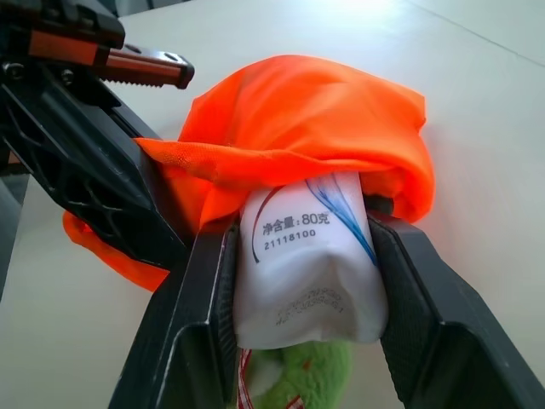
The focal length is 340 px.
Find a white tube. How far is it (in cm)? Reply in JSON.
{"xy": [311, 264], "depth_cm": 7.0}
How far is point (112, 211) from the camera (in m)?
0.086
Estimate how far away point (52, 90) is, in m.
0.095
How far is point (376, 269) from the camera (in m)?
0.076
